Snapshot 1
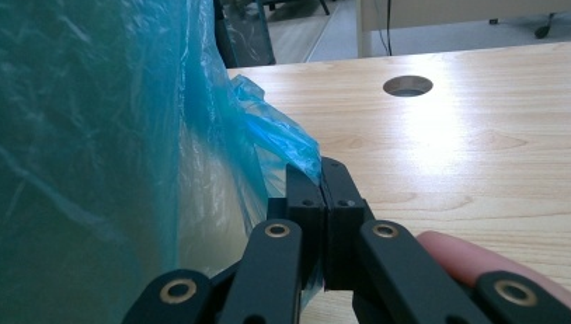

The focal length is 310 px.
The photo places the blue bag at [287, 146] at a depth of 10.9 cm.
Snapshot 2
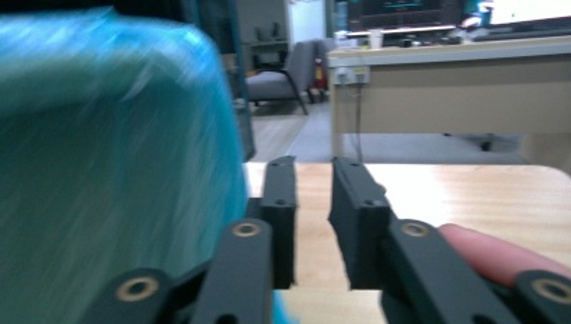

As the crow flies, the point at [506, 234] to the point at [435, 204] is 7.7 cm.
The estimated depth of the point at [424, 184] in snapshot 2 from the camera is 40.2 cm.
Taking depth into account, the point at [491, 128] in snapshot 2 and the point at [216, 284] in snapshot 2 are 173.3 cm apart.
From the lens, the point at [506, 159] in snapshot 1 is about 21.7 cm away.
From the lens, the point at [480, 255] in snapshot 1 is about 6.8 cm away.
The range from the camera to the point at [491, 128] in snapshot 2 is 145.2 cm.
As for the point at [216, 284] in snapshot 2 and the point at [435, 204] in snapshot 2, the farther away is the point at [435, 204] in snapshot 2.
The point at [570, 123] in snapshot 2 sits 138.3 cm from the camera.
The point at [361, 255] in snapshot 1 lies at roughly 6.9 cm from the camera.
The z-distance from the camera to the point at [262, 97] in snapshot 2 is 328.1 cm.
